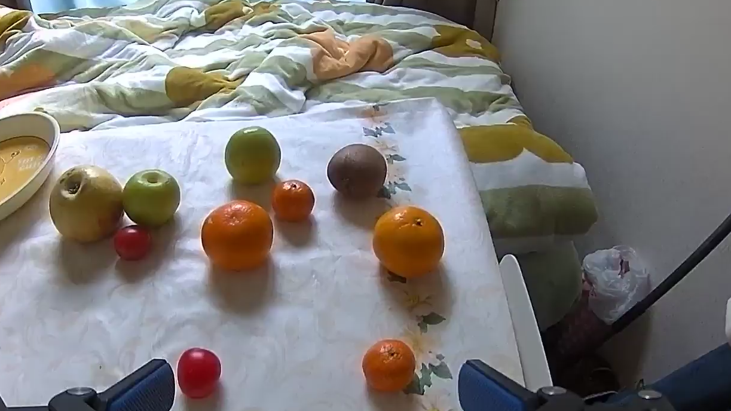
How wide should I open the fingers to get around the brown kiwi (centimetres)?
5.1 cm
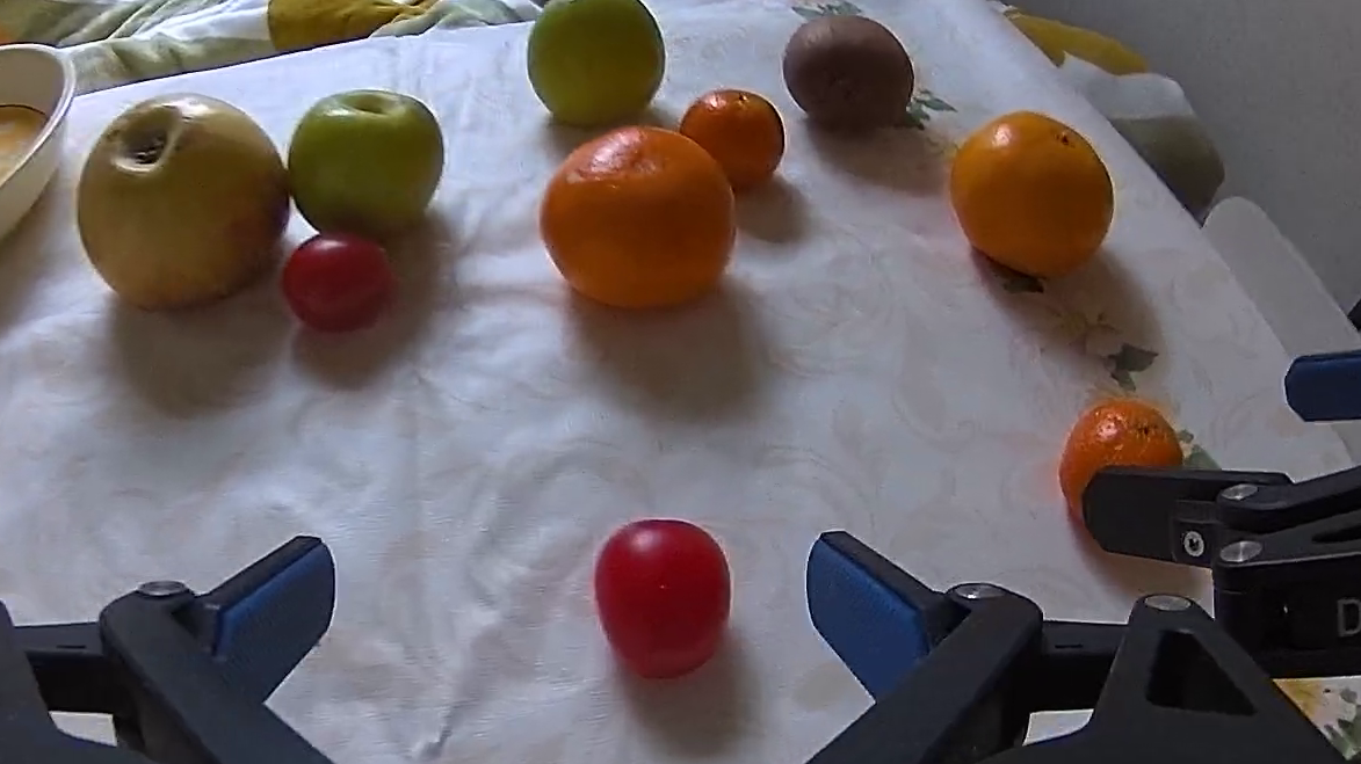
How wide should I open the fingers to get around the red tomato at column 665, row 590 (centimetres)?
2.8 cm
